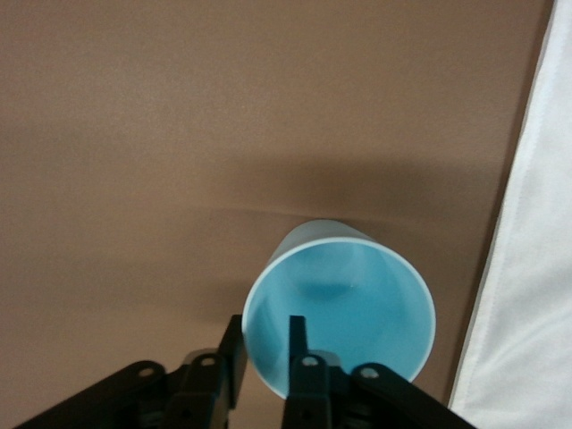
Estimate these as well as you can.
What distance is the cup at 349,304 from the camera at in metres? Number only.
0.209
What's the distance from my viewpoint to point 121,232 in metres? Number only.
0.213
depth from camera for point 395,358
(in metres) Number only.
0.155
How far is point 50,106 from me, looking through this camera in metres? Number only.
0.198
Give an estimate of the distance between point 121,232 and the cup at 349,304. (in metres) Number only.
0.146
